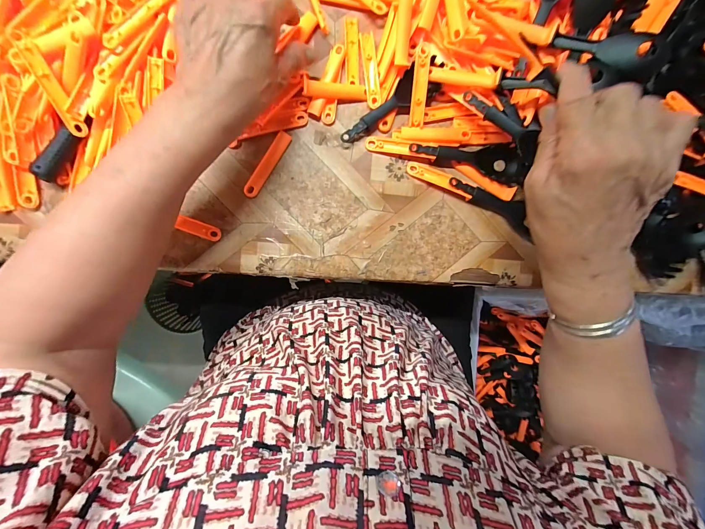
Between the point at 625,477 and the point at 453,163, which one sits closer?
the point at 625,477

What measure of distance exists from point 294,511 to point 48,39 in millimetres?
410

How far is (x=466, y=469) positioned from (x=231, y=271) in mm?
267

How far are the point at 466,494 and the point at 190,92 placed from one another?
319 mm

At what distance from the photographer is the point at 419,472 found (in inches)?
7.13

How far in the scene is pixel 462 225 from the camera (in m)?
0.34

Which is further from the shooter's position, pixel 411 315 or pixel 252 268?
pixel 411 315

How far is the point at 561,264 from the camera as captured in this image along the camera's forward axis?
233 millimetres

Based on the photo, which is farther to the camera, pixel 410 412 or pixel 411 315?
pixel 411 315

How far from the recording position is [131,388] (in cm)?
51.1

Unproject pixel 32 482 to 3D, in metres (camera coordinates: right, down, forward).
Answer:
(-0.156, 0.106, 0.146)

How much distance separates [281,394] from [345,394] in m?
0.05

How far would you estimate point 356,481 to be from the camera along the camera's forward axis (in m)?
0.17

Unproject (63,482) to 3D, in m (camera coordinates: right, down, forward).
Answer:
(-0.147, 0.111, 0.152)

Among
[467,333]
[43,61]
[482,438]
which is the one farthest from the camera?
[467,333]

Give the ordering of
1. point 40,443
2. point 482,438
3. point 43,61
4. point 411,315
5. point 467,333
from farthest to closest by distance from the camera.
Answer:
1. point 467,333
2. point 411,315
3. point 43,61
4. point 482,438
5. point 40,443

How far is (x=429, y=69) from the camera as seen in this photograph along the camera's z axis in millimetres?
305

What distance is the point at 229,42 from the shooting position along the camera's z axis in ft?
0.72

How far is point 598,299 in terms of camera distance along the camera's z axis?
0.23m

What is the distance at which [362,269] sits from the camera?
327 millimetres

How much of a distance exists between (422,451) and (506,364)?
0.53 meters

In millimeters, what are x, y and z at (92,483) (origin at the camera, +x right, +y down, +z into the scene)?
(-137, 115, 158)

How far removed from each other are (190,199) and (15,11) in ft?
0.65
